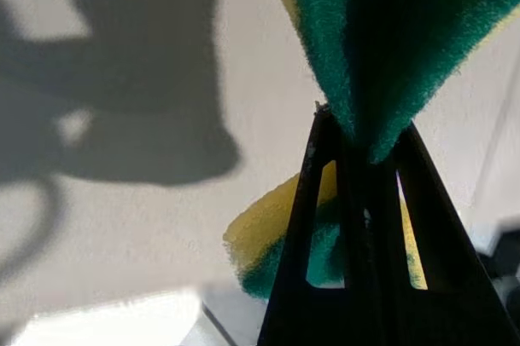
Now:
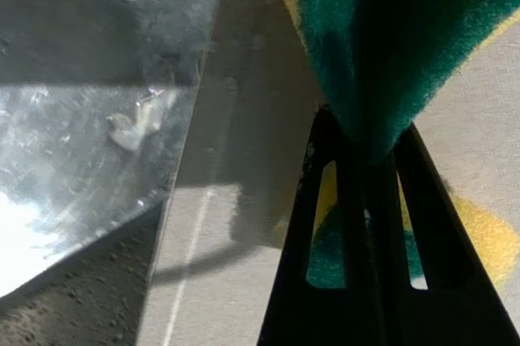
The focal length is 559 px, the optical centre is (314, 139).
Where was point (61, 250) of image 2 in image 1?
out of view
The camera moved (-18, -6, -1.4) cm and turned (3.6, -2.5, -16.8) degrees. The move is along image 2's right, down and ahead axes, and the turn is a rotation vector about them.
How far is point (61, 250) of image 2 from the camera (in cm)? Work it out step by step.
In image 1: out of view, so can't triangulate
Depth: about 35.5 cm
